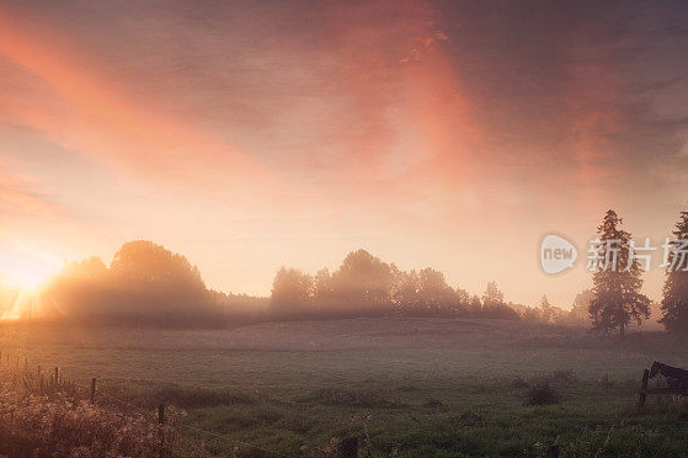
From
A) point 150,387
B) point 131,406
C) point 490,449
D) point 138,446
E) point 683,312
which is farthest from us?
point 683,312

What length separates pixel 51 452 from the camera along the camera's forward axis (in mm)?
9952

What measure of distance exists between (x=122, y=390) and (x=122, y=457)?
1727cm

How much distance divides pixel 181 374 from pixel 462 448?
23830 millimetres

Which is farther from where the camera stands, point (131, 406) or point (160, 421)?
point (131, 406)

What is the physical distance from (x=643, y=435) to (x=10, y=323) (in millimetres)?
73276

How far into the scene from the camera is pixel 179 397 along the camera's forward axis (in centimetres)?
2399

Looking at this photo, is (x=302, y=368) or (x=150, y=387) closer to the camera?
(x=150, y=387)

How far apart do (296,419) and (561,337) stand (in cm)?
5773

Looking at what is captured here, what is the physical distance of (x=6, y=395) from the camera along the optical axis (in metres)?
12.6

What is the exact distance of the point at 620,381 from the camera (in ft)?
112

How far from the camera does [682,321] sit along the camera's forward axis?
2503 inches

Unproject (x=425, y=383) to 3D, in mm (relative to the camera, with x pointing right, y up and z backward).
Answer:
(4776, -9212, -32340)

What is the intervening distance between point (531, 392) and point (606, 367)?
2377cm

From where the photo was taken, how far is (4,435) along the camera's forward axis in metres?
10.5

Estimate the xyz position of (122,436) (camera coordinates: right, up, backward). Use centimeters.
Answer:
(-452, -424, -1080)

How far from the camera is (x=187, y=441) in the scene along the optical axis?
14505 millimetres

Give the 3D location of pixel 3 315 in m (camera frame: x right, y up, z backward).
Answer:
(-48.41, -12.39, -75.25)

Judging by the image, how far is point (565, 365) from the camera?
47.8 m

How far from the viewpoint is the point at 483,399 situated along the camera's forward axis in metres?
26.8

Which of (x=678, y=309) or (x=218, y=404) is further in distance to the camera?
(x=678, y=309)

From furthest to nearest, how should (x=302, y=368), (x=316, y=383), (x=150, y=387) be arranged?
(x=302, y=368)
(x=316, y=383)
(x=150, y=387)

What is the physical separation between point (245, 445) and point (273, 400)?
1032cm
